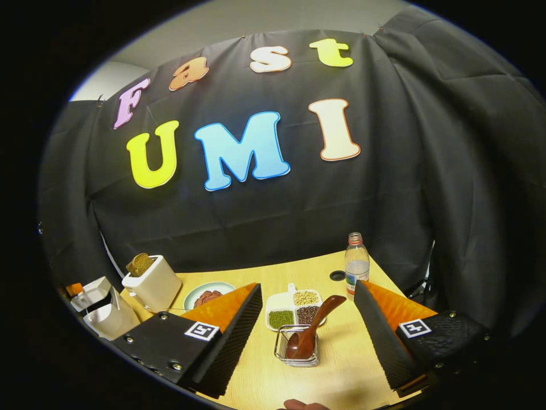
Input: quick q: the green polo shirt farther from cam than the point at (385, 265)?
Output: I can't answer that: there isn't a green polo shirt in the photo.
